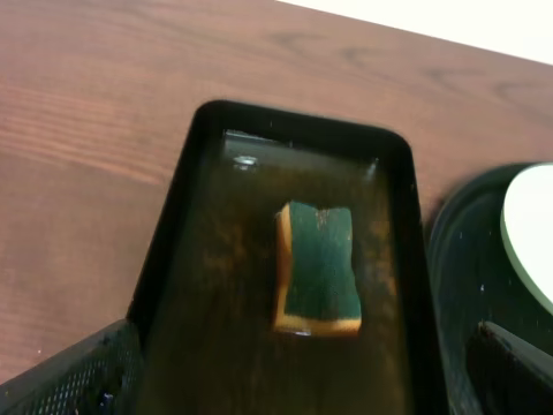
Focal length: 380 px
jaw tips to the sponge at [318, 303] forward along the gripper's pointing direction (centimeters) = 11.6
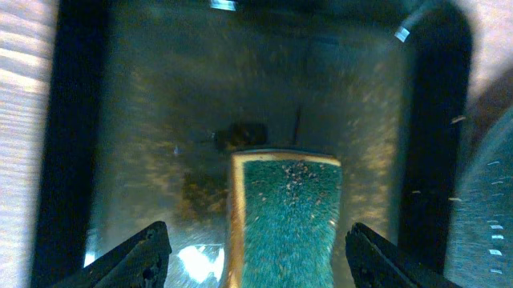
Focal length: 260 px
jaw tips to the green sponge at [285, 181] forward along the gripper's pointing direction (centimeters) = 3.0
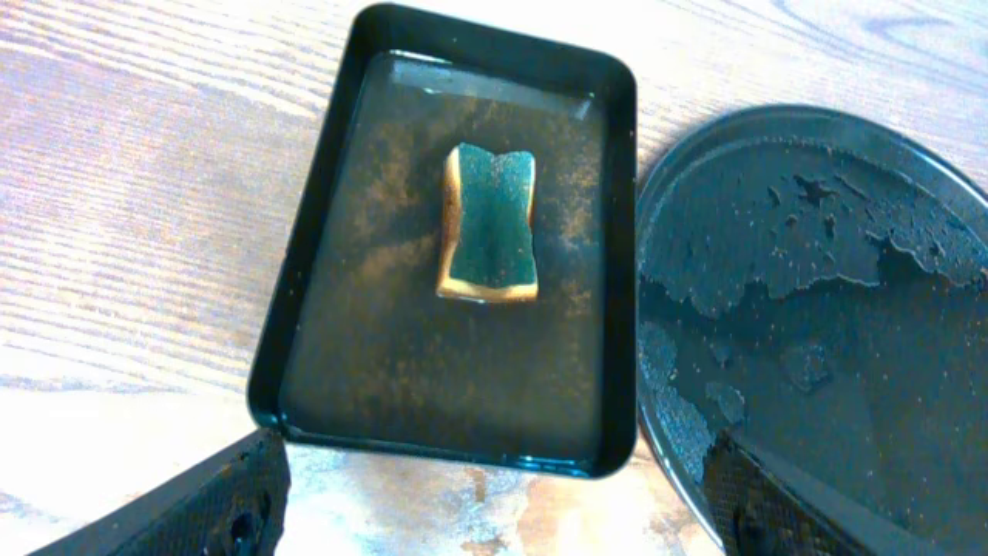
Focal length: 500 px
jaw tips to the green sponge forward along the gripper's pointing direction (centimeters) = 21.7
